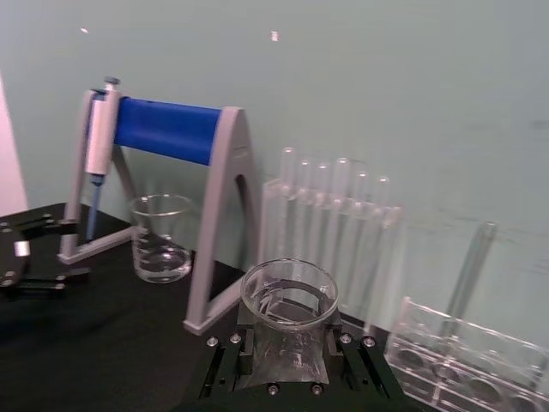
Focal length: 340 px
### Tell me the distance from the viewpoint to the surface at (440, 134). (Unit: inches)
14.0 in from the camera.

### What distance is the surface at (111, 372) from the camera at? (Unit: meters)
Maybe 0.358 m.

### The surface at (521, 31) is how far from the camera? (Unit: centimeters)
Maybe 29.9 cm.

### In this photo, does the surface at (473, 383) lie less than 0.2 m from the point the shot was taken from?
No.

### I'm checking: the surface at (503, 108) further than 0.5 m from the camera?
No.

